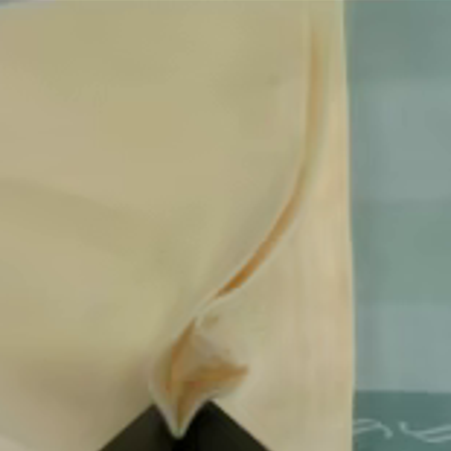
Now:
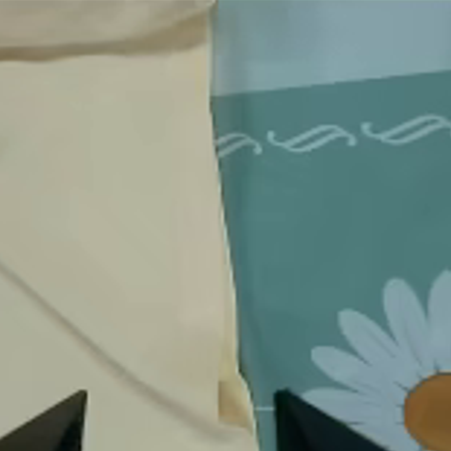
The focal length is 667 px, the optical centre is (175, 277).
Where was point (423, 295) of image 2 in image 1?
out of view
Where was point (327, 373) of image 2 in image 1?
out of view
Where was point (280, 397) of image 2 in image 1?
on the gripper
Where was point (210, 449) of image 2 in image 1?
out of view
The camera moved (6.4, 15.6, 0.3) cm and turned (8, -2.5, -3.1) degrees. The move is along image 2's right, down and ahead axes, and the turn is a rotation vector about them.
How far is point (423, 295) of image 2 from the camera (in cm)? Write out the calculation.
Same point in image 1: out of view, so can't triangulate
Estimated depth ≈ 27.5 cm
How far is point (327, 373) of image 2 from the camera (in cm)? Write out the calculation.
Same point in image 1: out of view, so can't triangulate
Estimated depth ≈ 29.8 cm
